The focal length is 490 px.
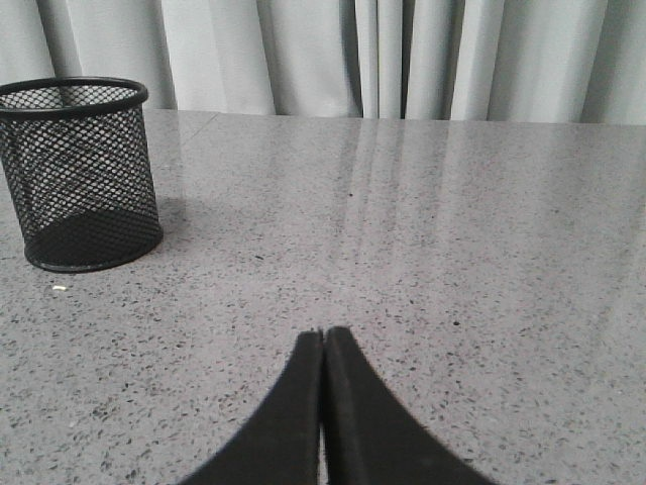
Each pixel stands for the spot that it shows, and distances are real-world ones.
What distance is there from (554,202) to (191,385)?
313 mm

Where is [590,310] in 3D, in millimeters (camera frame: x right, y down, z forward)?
(141, 42, 266)

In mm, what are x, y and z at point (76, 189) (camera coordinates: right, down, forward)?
(-138, -23, 274)

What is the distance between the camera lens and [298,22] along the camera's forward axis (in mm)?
616

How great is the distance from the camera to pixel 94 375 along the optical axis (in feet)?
0.72

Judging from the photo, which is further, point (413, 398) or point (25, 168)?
point (25, 168)

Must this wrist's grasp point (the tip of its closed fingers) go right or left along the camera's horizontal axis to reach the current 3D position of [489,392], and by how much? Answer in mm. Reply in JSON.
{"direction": "right", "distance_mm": 69}

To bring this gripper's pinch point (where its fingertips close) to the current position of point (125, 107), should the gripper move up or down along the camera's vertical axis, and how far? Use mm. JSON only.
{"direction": "up", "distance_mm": 99}

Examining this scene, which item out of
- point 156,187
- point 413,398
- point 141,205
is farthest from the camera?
point 156,187

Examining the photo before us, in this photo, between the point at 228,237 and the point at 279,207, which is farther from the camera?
the point at 279,207

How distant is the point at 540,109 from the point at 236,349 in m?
0.53

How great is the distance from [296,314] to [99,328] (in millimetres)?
98

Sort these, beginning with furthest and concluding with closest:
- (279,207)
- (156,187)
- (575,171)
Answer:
(575,171) > (156,187) > (279,207)

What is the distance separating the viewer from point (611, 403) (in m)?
0.21

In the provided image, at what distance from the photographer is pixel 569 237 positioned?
34.1cm

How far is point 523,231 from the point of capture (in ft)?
1.15

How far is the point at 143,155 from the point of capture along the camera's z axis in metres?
0.30

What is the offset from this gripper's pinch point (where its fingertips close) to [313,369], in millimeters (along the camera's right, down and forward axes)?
(-3, -6, -25)

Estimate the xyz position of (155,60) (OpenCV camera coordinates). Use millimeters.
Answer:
(-219, -220, 638)

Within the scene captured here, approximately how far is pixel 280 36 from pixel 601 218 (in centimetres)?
43.6

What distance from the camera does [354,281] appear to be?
29.0 cm

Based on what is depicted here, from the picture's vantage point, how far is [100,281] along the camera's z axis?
0.29m

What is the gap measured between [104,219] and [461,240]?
8.89 inches

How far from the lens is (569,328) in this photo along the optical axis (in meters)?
0.25

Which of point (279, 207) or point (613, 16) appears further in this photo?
point (613, 16)

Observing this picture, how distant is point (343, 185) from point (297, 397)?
349 mm

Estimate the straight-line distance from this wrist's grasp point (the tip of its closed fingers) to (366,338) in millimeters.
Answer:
130
